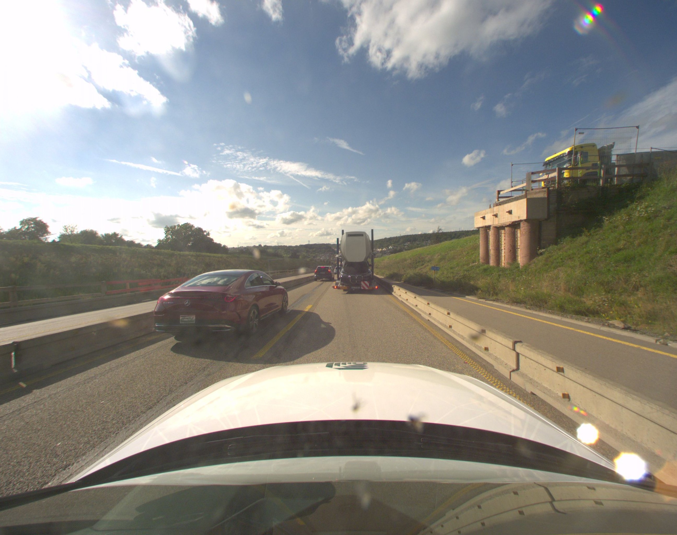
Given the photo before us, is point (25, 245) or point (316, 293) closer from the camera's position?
point (316, 293)

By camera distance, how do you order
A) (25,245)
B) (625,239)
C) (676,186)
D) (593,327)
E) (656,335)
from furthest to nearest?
(25,245)
(676,186)
(625,239)
(593,327)
(656,335)

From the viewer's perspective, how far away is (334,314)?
8.03 meters

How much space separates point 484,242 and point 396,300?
13.0m

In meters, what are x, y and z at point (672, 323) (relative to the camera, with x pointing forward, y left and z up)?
(5.94, -7.72, -1.33)

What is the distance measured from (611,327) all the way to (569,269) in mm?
7762

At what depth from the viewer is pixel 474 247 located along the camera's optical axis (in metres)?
25.1

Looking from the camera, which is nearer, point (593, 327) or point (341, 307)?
point (593, 327)

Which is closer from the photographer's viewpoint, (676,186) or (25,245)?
(676,186)

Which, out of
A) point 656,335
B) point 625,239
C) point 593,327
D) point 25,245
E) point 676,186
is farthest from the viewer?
point 25,245

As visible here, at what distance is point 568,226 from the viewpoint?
47.5 feet

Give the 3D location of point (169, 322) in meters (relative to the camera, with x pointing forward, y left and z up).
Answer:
(4.28, 2.93, -0.95)

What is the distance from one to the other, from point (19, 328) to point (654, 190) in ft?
87.2

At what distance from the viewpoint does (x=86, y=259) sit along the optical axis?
4617 cm

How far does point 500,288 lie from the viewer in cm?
1202

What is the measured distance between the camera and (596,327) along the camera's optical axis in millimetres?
5894

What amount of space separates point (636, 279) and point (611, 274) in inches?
23.7

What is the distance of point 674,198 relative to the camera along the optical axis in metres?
11.4

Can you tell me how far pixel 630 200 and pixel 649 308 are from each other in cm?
1152

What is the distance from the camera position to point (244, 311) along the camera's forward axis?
5246 mm

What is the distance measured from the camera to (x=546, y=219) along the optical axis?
14897mm

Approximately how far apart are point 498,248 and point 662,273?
1071cm

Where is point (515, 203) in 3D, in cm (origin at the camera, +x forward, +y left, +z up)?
(1577, -1075, 383)
